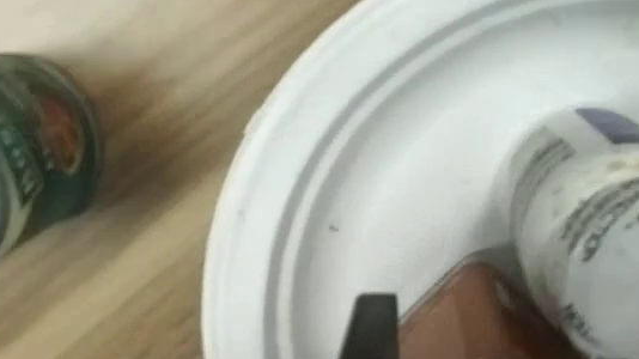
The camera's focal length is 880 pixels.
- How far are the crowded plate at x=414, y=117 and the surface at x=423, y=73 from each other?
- Roughly 1.3 cm.
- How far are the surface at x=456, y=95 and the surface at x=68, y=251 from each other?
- Roughly 11.2 cm.
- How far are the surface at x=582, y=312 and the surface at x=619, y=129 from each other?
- Roughly 5.8 cm.
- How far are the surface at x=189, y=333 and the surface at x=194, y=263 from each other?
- Roughly 2.0 cm.
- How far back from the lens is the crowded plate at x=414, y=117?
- Roughly 23.1 cm.
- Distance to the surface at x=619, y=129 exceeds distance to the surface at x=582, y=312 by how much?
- Roughly 4.0 cm.
